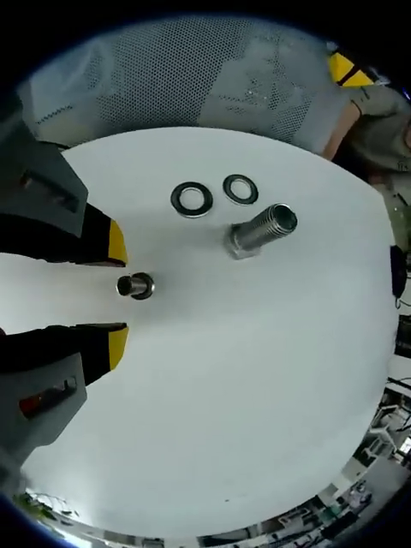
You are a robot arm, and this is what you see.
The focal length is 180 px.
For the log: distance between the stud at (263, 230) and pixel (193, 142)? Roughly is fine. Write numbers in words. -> one hundred thirty-three millimetres
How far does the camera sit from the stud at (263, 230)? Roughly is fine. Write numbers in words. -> ninety-nine millimetres
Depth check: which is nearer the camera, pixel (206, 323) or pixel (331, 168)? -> pixel (206, 323)
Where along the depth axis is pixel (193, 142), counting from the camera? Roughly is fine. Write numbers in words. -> one hundred forty-four millimetres
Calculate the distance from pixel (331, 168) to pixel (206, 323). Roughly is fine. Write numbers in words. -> three hundred millimetres
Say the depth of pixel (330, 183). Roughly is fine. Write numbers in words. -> one hundred eighty-four millimetres
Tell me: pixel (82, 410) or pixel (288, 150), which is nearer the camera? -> pixel (82, 410)
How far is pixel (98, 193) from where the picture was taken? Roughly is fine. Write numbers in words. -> one hundred twenty-seven millimetres
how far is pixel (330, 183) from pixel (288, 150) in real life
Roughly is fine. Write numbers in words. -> seventy-eight millimetres
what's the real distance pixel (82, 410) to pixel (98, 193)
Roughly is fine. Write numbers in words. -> two hundred fourteen millimetres
